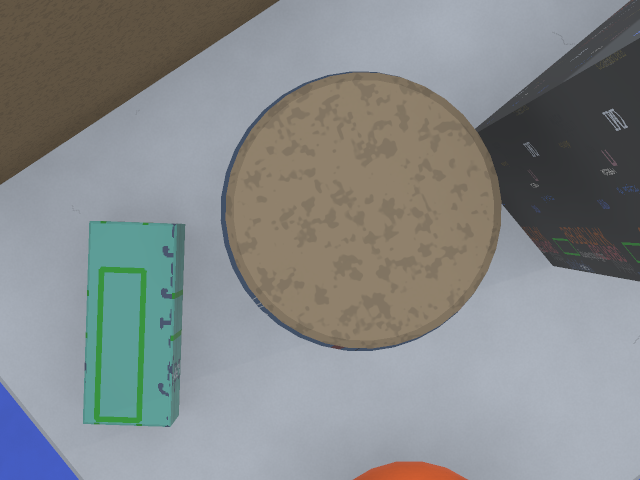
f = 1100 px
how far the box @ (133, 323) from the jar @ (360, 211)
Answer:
The estimated distance from the jar @ (360, 211) to the box @ (133, 323) is 5.9in.
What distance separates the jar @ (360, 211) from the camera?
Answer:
The estimated depth of the jar @ (360, 211) from the camera is 9.8in.
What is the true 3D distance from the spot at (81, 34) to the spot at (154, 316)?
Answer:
Going straight from the spot at (81, 34) to the spot at (154, 316) covers 4.7in.
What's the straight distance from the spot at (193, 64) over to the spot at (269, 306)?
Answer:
The direct distance between the spot at (193, 64) and the spot at (269, 306) works out to 6.7in.
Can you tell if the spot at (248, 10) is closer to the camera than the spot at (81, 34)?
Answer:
No
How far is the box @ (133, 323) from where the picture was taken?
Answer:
The image puts the box @ (133, 323) at a depth of 14.8in.
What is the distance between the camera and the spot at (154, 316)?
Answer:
The image puts the spot at (154, 316) at a depth of 14.8in.
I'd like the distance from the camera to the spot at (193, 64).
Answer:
By my estimate, the spot at (193, 64) is 15.7in from the camera.
